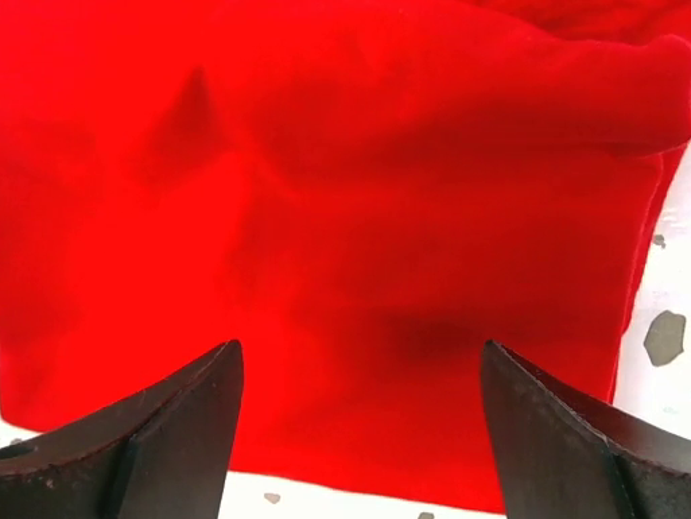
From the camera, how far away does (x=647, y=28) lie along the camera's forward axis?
139 mm

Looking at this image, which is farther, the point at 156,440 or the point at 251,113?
the point at 251,113

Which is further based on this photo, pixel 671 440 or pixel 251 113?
pixel 251 113

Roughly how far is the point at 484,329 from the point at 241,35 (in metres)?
0.11

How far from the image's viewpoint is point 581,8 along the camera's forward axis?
0.14 meters

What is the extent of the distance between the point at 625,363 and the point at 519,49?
0.12 meters

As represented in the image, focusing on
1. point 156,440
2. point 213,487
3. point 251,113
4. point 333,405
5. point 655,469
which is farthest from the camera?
point 333,405

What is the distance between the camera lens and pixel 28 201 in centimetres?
20.3

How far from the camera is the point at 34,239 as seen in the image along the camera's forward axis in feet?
0.69

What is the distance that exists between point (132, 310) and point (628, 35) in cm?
18.9

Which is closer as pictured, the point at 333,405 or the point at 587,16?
the point at 587,16

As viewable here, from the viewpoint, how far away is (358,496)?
0.790ft

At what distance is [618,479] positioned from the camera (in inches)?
2.58

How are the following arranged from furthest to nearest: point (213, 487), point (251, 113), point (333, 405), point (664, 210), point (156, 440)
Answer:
point (333, 405) → point (664, 210) → point (251, 113) → point (213, 487) → point (156, 440)

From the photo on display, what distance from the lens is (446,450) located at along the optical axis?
190 millimetres

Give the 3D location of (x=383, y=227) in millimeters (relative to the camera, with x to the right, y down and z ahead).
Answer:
(12, -10, 166)

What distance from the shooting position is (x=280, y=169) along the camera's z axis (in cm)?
16.2

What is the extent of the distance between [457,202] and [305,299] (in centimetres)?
6.2

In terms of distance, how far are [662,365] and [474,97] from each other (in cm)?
12.2

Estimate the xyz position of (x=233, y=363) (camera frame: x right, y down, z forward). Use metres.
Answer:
(-0.029, 0.027, 0.138)

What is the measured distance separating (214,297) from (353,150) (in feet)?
0.27

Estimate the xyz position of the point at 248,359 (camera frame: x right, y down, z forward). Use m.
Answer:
(-0.036, 0.037, 0.196)

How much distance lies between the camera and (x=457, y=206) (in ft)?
0.51
